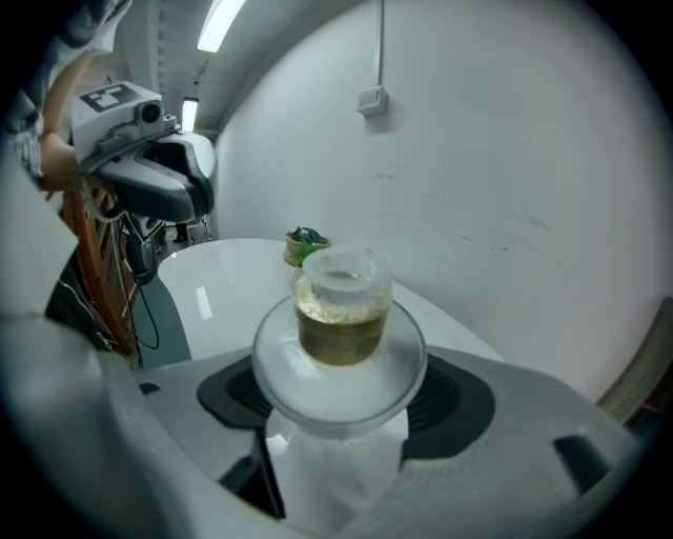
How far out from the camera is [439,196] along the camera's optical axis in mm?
372

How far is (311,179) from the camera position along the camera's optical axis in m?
0.69

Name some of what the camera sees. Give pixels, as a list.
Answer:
- container (339, 315)

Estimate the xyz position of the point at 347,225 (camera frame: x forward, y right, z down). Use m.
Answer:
(0.602, 0.038, -0.155)

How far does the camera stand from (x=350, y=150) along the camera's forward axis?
518mm

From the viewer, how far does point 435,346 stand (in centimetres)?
24.0

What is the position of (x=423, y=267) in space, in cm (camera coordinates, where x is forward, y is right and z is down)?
(44.3, 25.8, 0.6)

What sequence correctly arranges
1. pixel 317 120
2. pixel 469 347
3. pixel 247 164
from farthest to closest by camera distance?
1. pixel 247 164
2. pixel 317 120
3. pixel 469 347

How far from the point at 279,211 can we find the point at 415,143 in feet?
2.67

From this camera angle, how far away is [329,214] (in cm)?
65.4

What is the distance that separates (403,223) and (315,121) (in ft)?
2.11

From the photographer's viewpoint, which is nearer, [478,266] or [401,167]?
[478,266]

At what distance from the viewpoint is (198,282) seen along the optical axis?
1.156 ft

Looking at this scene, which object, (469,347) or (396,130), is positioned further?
(396,130)

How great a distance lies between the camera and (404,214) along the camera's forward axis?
1.478 ft

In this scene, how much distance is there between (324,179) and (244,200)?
1129mm

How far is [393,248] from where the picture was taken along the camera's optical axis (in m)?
0.50

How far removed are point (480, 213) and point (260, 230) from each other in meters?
1.31
